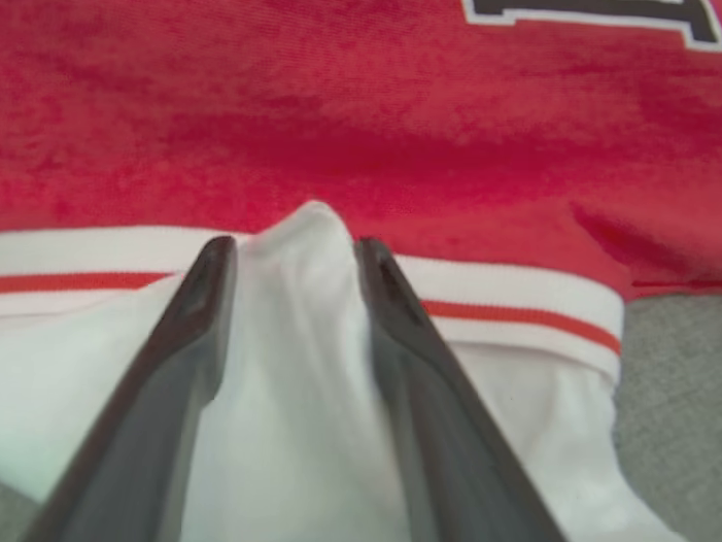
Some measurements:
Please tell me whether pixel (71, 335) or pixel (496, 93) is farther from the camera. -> Pixel (496, 93).
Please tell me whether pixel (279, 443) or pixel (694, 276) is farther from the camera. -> Pixel (694, 276).
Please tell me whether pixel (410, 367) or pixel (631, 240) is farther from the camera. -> Pixel (631, 240).
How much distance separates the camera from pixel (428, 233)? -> Approximately 11.9 cm.
